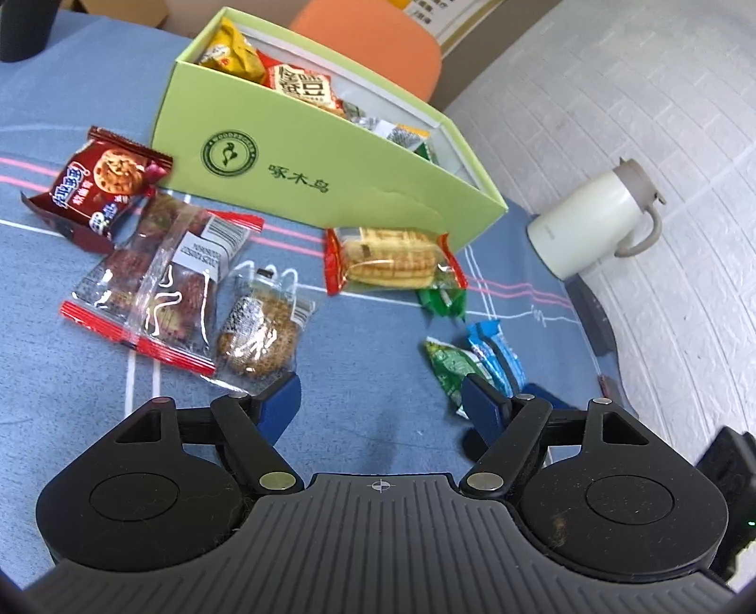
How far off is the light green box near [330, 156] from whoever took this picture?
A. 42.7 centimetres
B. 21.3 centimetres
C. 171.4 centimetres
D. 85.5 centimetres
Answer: B
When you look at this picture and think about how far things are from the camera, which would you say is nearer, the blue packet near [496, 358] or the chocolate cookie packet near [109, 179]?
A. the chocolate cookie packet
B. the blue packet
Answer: A
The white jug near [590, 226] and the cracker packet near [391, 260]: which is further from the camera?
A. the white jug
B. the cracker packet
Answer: A
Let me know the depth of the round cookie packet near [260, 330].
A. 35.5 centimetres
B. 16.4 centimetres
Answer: B
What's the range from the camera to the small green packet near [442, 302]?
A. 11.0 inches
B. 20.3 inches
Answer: A
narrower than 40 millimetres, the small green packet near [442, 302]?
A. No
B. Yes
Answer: B
